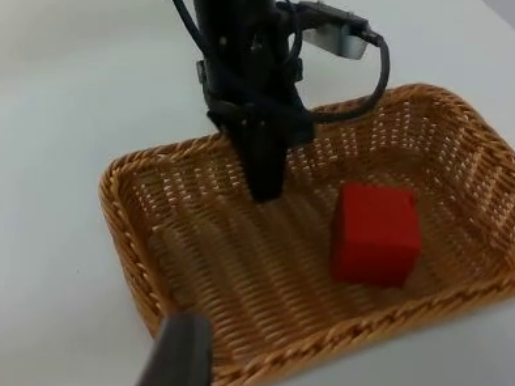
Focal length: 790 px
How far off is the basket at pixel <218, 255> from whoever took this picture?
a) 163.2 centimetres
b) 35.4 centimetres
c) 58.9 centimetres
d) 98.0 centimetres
c
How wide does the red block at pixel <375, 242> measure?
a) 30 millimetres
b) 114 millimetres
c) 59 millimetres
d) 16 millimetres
c
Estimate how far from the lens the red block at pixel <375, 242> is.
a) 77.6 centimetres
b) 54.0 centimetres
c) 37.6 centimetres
b
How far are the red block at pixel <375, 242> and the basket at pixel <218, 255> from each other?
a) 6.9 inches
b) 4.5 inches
b
